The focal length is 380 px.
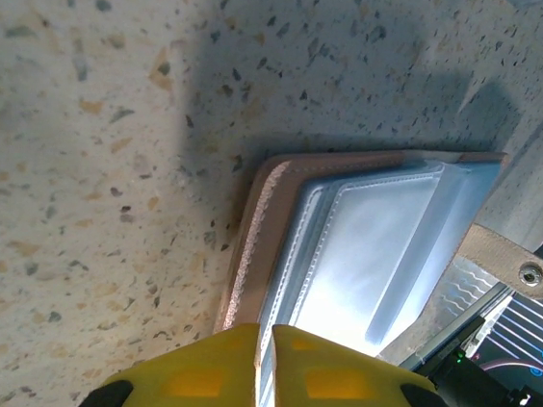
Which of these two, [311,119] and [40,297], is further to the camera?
[311,119]

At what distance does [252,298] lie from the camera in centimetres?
9.4

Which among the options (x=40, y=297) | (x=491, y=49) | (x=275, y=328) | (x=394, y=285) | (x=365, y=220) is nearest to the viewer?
(x=40, y=297)

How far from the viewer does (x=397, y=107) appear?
0.351ft

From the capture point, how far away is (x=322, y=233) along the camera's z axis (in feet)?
0.312

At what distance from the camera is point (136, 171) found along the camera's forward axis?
0.206 ft

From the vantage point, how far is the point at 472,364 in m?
0.402

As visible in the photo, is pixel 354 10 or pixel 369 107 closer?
pixel 354 10

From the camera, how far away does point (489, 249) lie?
0.197 metres

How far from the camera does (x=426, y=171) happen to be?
0.119 m

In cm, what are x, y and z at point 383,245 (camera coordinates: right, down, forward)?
(3.7, 1.4, 12.5)

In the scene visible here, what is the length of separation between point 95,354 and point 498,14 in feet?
0.484

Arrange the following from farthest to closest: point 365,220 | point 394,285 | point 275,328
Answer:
point 394,285, point 365,220, point 275,328

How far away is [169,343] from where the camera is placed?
9.2cm

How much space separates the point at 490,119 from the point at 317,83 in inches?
4.55

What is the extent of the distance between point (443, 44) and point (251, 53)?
0.068 metres

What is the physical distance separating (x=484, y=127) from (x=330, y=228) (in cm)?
10.6

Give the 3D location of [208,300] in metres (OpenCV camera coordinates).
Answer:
(-0.016, 0.024, 0.093)

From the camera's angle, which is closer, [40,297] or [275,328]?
[40,297]

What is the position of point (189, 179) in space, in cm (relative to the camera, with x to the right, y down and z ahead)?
(-1.6, -0.5, 7.1)

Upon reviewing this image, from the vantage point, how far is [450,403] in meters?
0.387

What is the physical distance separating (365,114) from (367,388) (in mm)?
65

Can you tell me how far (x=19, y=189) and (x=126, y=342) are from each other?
4.4 centimetres
